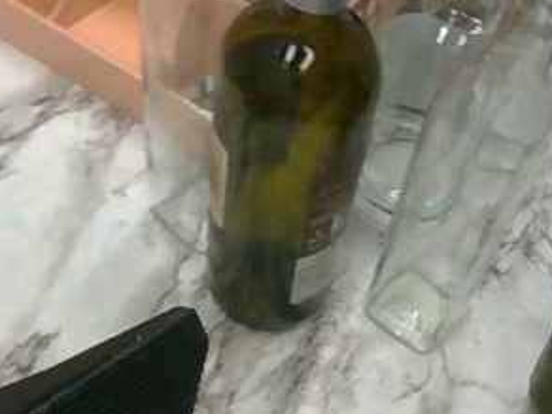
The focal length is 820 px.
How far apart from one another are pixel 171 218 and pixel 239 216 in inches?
5.24

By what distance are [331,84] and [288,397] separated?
0.663 feet

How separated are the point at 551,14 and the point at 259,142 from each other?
0.138 meters

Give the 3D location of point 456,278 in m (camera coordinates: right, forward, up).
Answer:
(0.103, 0.461, -0.041)

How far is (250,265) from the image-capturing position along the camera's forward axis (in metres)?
0.445

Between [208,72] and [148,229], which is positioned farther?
[148,229]

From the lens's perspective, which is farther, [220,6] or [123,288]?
[123,288]

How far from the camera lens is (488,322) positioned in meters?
0.514

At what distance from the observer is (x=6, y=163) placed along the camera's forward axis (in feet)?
1.845

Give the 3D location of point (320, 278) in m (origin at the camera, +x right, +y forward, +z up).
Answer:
(0.026, 0.462, -0.040)

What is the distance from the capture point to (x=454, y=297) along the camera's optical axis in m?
0.475

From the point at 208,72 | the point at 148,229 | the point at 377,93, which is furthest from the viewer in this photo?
the point at 148,229

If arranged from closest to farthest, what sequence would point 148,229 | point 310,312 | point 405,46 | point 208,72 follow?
point 208,72, point 405,46, point 310,312, point 148,229

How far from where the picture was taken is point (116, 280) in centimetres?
51.4

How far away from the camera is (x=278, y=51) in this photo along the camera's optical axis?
1.139 feet

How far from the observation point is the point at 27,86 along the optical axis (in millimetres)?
604

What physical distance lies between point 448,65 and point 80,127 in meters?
0.258

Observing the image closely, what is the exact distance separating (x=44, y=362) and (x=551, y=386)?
27.2cm

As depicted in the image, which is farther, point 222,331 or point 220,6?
point 222,331

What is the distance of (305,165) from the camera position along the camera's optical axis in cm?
37.8

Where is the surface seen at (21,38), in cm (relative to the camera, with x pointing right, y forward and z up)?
(-16.7, 61.5, 11.4)

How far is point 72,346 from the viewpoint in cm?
48.7

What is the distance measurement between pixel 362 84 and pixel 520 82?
69 millimetres
